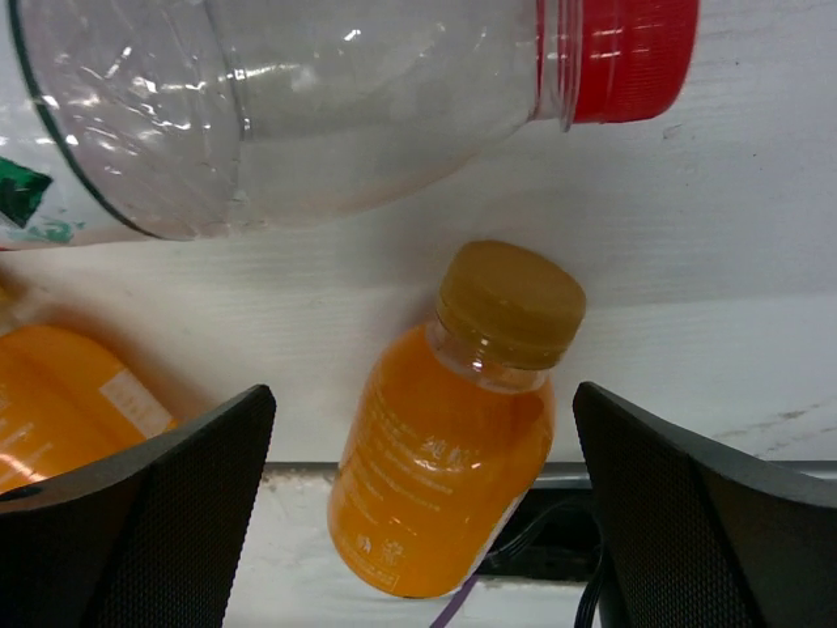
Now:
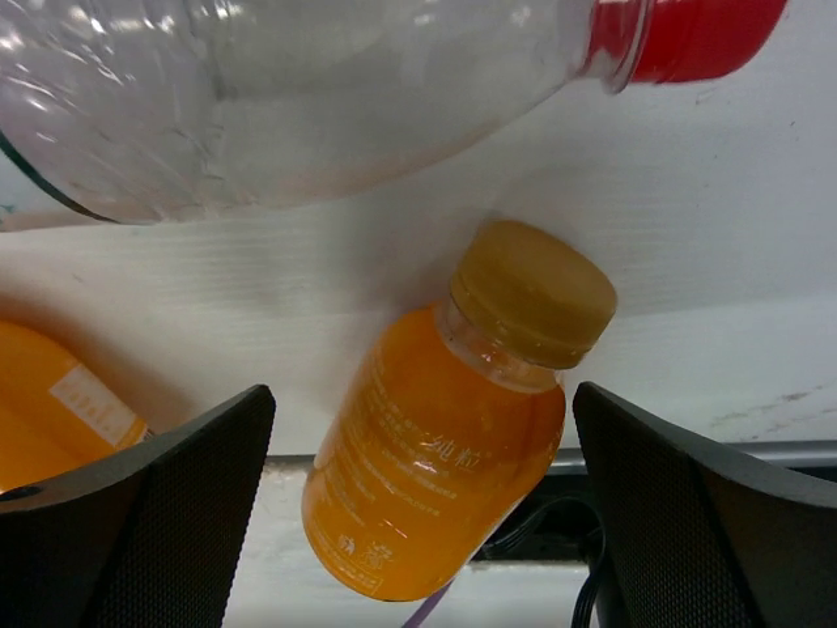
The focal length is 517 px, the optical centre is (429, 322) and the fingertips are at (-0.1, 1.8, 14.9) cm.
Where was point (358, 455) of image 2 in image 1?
[366, 459]
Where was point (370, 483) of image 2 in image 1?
[378, 484]
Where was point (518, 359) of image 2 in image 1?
[499, 364]
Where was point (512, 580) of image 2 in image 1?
[526, 598]
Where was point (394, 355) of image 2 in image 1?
[391, 367]
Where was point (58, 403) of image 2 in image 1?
[106, 401]
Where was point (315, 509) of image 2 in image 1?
[337, 513]
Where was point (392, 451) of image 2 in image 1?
[392, 453]
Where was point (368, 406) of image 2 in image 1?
[371, 413]
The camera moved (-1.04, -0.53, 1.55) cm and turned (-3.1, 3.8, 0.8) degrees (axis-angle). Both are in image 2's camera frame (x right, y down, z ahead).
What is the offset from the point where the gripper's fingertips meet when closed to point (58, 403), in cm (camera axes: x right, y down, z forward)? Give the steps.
Match in image 1: (106, 401)
Lens distortion: small
Corrected for the turn = (106, 401) rotated by (3.1, -3.8, -0.8) degrees = (60, 380)
Shift in y = 380 − 403 = -23 px
Pixels from centre = 380 − 322 = 58 px
Depth = (focal length × move down − pixels from centre × move ahead) / shift = (517 × (-0.53) − 58 × 1.55) / (-23) = (-274.01 − 89.9) / (-23) = -363.91 / (-23) = 15.8 cm
Right of the camera ≈ -11.5 cm
Down from the camera ≈ 2.5 cm
Offset = (right, down, depth) − fingertips = (-11.5, 2.5, 15.8) − (-0.1, 1.8, 14.9) = (-11.4, 0.7, 0.9) cm
Between the fingers? no
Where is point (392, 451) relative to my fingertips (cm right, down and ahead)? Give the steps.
Match in image 1: (392, 453)
Lens distortion: small
Corrected for the turn = (392, 453) rotated by (3.1, -3.8, -0.8) degrees = (360, 425)
Shift in x = 360 − 392 = -32 px
Pixels from centre = 360 − 429 = -69 px
Depth = (focal length × move right − pixels from centre × move ahead) / shift = (517 × (-1.04) − (-69) × 1.55) / (-32) = (-537.68 − (-106.95)) / (-32) = -430.73 / (-32) = 13.5 cm
Right of the camera = (x − centre x) × depth / focal length = (392 − 429) × 13.5 / 517 = -1.0 cm
Down from the camera = (y − centre y) × depth / focal length = (451 − 322) × 13.5 / 517 = 3.4 cm
Offset = (right, down, depth) − fingertips = (-1.0, 3.4, 13.5) − (-0.1, 1.8, 14.9) = (-0.9, 1.6, -1.4) cm
Between the fingers? yes
